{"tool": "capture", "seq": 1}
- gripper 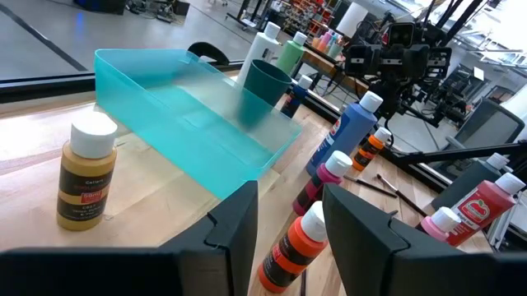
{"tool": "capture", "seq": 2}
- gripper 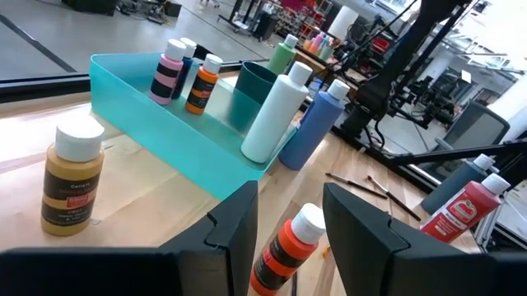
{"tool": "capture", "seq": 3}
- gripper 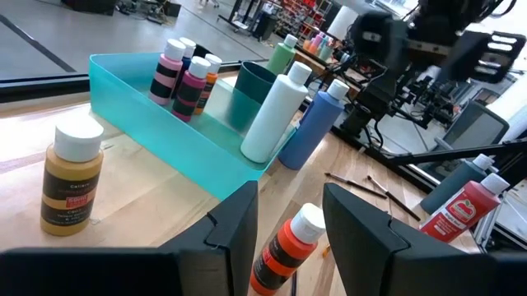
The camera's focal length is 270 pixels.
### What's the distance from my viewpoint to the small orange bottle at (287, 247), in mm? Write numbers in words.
two hundred thirty millimetres

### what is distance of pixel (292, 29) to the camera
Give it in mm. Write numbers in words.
three thousand four hundred three millimetres

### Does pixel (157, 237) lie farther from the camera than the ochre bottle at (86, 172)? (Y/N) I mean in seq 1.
Y

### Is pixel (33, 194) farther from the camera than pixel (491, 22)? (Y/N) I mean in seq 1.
N

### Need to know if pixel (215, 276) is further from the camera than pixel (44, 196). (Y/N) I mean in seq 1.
N

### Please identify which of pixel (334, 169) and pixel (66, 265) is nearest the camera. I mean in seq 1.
pixel (66, 265)

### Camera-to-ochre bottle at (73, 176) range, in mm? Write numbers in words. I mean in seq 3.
one hundred eighty-nine millimetres

